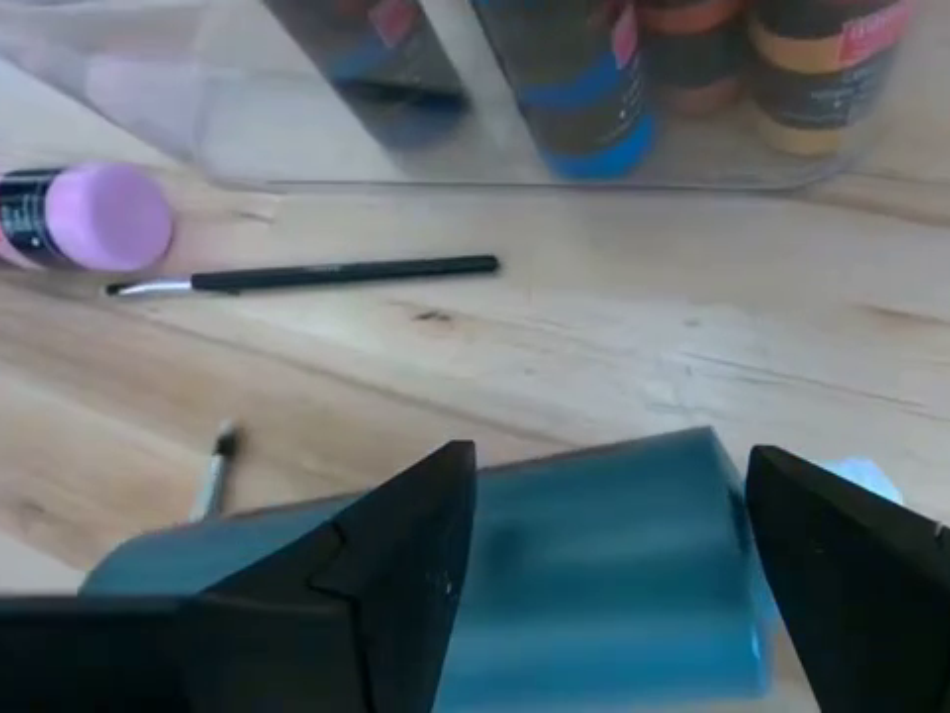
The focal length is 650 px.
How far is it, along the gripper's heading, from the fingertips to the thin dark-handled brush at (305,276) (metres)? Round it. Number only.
0.10
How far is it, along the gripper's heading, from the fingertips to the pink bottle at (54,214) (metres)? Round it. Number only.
0.10
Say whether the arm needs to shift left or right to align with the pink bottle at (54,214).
left
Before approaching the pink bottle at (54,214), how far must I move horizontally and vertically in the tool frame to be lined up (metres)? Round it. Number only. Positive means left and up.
+0.16, +0.03
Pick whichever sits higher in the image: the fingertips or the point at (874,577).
The fingertips.
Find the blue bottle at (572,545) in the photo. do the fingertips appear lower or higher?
Higher.
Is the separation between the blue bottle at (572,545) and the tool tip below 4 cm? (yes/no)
Yes.
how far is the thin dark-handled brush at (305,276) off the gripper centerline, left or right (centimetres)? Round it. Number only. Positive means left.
+9
